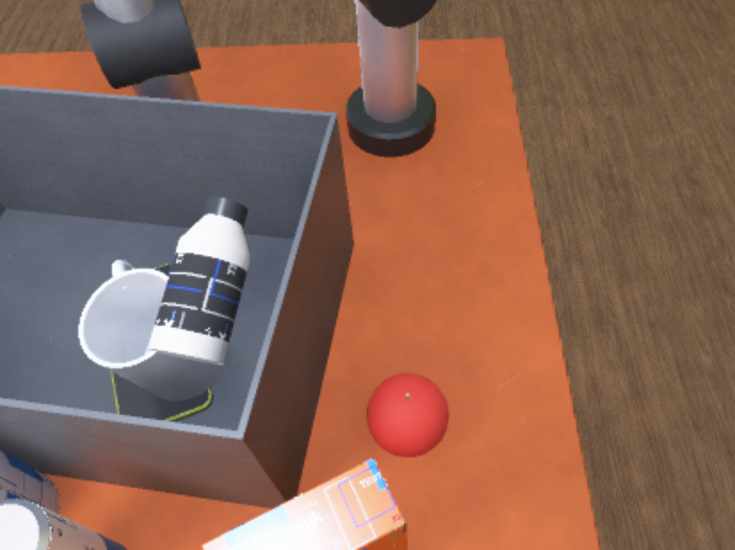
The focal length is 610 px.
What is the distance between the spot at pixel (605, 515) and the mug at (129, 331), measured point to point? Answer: ~0.945 m
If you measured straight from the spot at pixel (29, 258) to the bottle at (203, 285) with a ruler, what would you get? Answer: The distance is about 0.316 m.
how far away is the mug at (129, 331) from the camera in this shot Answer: Roughly 0.514 m.
